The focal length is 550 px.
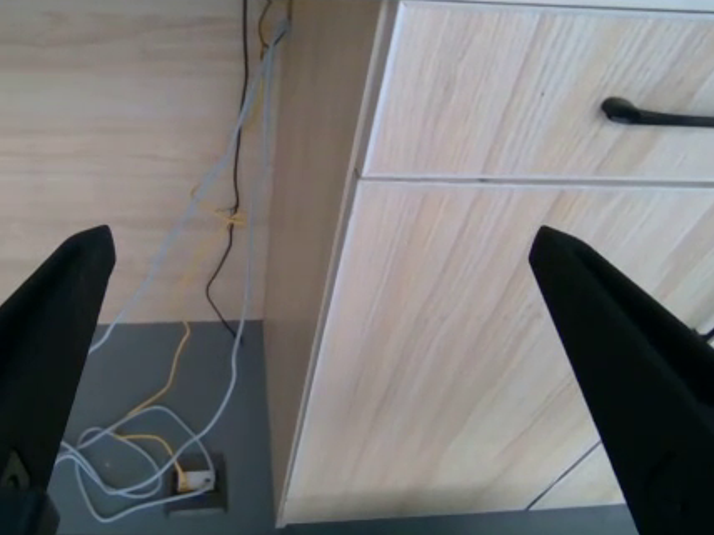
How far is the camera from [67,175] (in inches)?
37.08

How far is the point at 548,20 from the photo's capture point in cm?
33.7

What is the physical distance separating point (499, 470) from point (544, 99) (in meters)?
0.61

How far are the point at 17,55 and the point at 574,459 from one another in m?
0.98

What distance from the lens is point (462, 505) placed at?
0.93 meters

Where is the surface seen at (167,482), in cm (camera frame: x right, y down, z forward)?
(-35.7, 40.8, 103.7)

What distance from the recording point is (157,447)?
106.8 cm

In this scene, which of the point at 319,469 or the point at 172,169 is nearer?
the point at 319,469

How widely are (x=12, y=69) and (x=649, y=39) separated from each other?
0.82 m

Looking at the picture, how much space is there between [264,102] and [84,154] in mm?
322

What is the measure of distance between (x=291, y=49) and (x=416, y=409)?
470 millimetres

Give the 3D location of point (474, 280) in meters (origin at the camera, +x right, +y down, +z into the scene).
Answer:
(0.098, 0.014, 0.504)

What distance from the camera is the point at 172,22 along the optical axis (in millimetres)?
788

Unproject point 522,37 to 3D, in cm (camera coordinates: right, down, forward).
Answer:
(9.3, -13.0, 34.1)

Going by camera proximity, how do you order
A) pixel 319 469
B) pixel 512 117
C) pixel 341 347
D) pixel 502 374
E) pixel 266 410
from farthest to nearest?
pixel 266 410 → pixel 319 469 → pixel 502 374 → pixel 341 347 → pixel 512 117

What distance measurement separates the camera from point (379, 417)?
26.57 inches

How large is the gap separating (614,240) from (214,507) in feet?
2.80

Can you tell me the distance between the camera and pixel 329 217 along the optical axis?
1.594 feet

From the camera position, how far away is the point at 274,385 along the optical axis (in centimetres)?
100.0

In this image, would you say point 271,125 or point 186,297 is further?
point 186,297

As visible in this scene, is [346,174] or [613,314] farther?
[346,174]

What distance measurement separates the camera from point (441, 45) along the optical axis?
33.6cm

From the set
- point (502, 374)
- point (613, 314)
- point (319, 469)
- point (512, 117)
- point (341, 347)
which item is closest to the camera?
point (613, 314)
